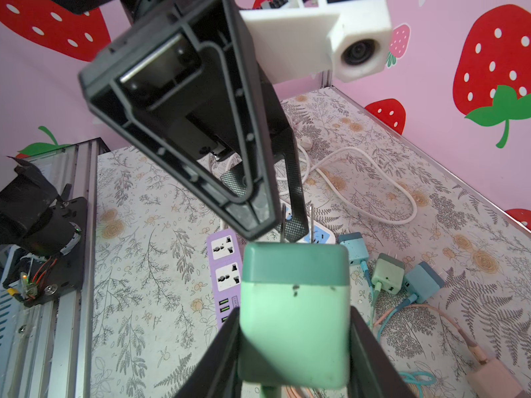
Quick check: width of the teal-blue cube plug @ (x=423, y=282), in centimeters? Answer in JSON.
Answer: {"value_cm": 5.0}
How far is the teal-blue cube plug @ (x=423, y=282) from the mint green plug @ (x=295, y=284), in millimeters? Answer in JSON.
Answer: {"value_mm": 338}
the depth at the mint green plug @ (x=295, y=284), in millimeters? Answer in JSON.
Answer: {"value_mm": 78}
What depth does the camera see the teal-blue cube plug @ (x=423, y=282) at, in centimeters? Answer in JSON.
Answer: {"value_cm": 33.7}
